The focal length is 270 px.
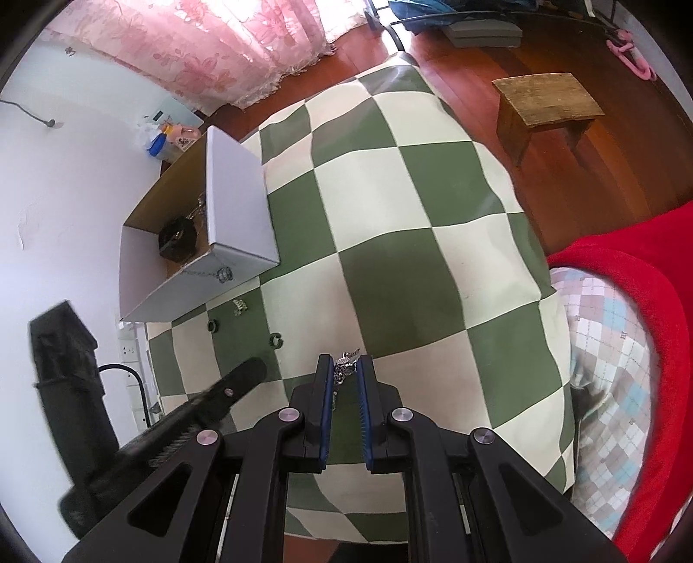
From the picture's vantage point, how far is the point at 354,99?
236 mm

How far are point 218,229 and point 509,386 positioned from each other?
0.228 metres

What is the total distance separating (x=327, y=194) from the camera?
0.201 m

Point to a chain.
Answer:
(346,362)

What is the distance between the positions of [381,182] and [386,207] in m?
0.024

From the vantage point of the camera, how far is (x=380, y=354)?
0.177m

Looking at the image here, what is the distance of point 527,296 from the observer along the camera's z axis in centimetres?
17.3

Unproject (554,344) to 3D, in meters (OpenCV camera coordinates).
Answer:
(0.173, 0.041, 0.168)

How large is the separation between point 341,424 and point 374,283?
107 millimetres

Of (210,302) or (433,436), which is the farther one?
(210,302)

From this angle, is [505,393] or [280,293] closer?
[505,393]

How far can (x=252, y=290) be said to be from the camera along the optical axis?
0.221 m

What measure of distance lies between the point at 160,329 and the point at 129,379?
0.743 metres

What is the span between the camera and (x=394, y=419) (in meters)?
0.073

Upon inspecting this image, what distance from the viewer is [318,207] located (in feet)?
0.666

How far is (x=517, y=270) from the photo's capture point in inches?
6.94

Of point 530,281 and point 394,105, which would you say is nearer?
point 530,281

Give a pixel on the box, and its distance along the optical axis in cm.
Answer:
(234,208), 17.4 cm

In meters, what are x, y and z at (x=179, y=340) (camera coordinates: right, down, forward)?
(-0.188, 0.052, 0.261)
